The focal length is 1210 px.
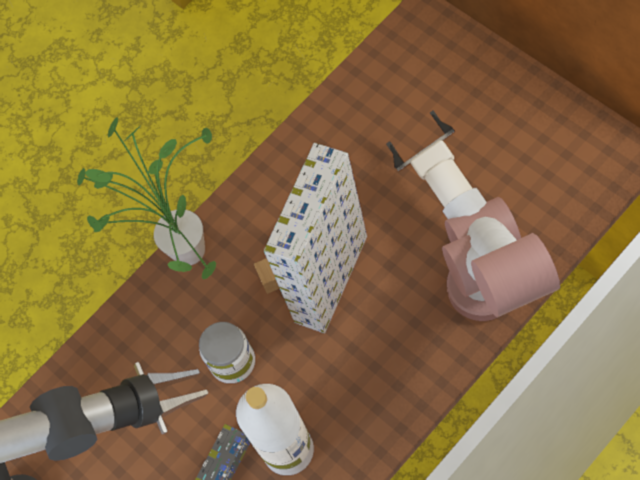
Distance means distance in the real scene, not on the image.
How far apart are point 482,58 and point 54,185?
1.38m

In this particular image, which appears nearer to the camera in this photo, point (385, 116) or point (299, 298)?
point (299, 298)

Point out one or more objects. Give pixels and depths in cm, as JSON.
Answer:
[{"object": "bottle", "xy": [275, 429], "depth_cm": 182.9}]

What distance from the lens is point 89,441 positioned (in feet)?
6.02

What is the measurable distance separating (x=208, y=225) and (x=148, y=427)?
39.4cm

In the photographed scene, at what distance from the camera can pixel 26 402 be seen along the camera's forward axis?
216.4 cm

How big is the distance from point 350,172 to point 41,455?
0.74 m

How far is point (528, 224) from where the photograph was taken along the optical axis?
2.18 metres

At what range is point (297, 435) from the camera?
6.273 ft

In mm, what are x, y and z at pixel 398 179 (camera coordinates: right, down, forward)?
(146, -112, 2249)

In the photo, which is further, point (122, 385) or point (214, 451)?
point (214, 451)

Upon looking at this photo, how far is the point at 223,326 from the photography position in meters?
2.06

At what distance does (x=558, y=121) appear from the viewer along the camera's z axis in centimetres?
225.5

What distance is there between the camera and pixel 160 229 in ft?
7.15

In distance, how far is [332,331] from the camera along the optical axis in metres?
2.14

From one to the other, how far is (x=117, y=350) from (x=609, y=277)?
3.175 feet

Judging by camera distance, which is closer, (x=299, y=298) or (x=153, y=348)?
(x=299, y=298)

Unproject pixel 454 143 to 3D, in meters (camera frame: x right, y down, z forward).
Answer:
(0.252, -0.180, 2.265)
